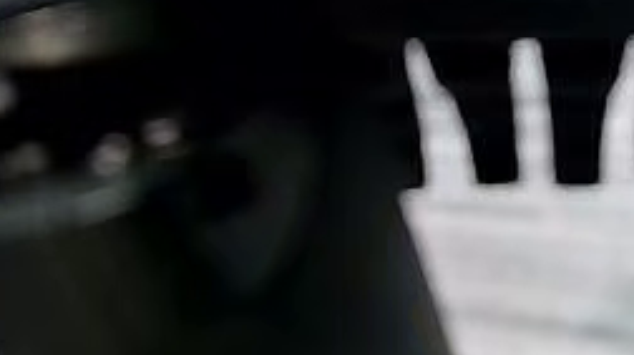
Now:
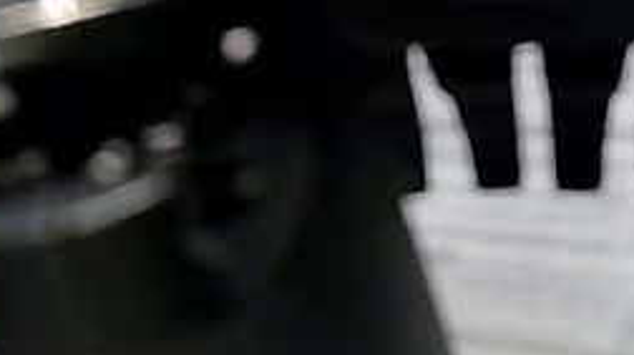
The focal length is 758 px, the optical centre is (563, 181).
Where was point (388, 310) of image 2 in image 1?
on the gripper
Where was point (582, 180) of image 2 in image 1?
on the gripper
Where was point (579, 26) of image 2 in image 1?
on the gripper
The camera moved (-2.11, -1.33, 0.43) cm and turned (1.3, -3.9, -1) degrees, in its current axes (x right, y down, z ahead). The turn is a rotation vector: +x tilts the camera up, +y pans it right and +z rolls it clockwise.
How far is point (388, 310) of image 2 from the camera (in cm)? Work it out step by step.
In image 1: it moves with the camera, so can't triangulate
Depth by eye ≈ 8.9 cm
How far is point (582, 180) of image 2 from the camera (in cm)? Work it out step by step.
In image 1: it moves with the camera, so can't triangulate
Depth by eye ≈ 13.9 cm
